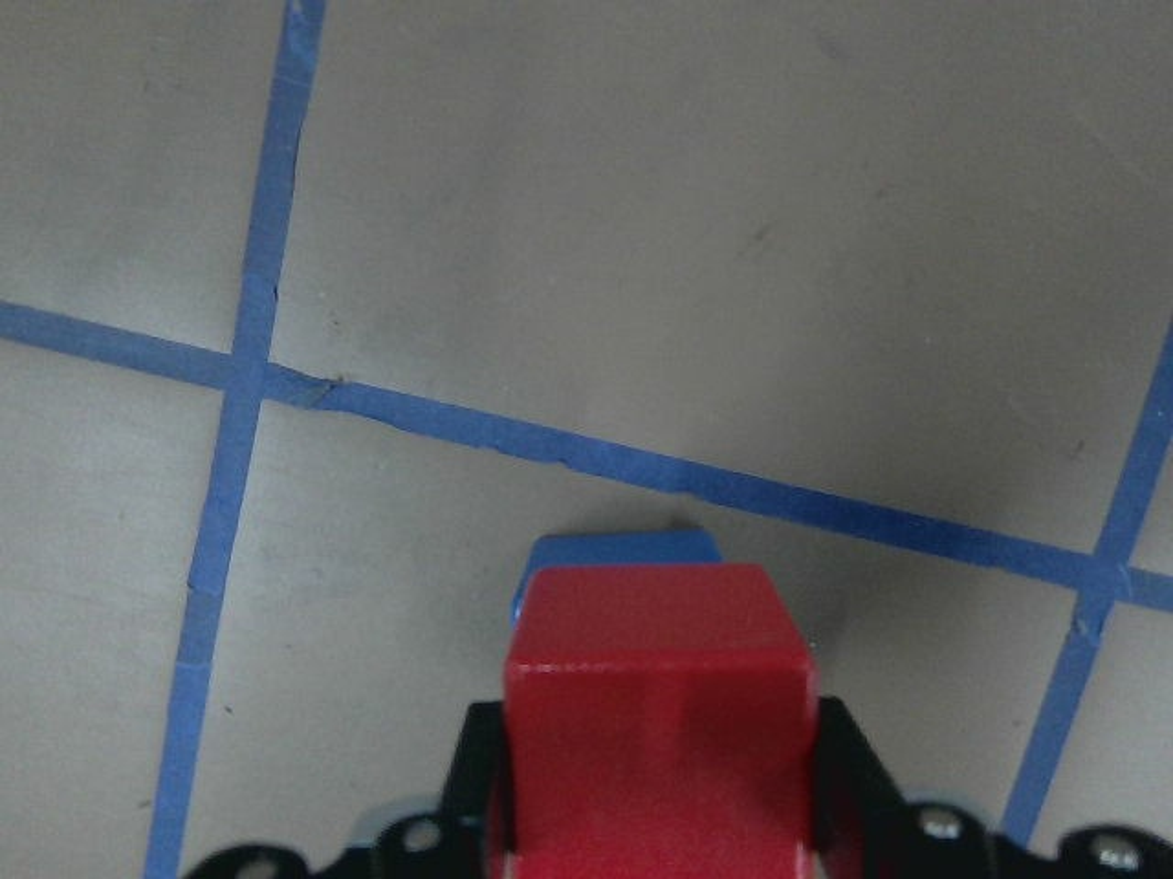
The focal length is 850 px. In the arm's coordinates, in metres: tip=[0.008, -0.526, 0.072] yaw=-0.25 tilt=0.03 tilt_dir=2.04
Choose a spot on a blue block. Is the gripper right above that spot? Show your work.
Blue block: at (642, 548)
Spot straight below the gripper: (652, 746)
Offset right in the picture ≈ 0.001 m
Offset up in the picture ≈ 0.025 m
Picture right, in the arm's axes = (cos(yaw), sin(yaw)) = (cos(-0.25), sin(-0.25)) = (0.969, -0.247)
Picture up, in the arm's axes = (-sin(yaw), cos(yaw)) = (0.247, 0.969)
Move = offset right · picture right + offset up · picture up = 0.001 · (0.969, -0.247) + 0.025 · (0.247, 0.969) = (0.007, 0.024) m
Target = tip + move = (0.008, -0.526) + (0.007, 0.024) = (0.015, -0.502) m
Distance to move = √(0.007² + 0.024²) = 0.025 m
Lined up (within 0.02 m)? 0.025 ≥ 0.02, so no
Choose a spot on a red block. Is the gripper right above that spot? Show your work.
Red block: at (662, 700)
Spot straight below the gripper: (652, 746)
Offset right in the picture ≈ 0.001 m
Offset up in the picture ≈ 0.018 m
Picture right, in the arm's axes = (cos(yaw), sin(yaw)) = (cos(-0.25), sin(-0.25)) = (0.969, -0.247)
Picture up, in the arm's axes = (-sin(yaw), cos(yaw)) = (0.247, 0.969)
Move = offset right · picture right + offset up · picture up = 0.001 · (0.969, -0.247) + 0.018 · (0.247, 0.969) = (0.005, 0.017) m
Target = tip + move = (0.008, -0.526) + (0.005, 0.017) = (0.013, -0.509) m
Distance to move = √(0.005² + 0.017²) = 0.018 m
Lined up (within 0.02 m)? 0.018 < 0.02, so yes
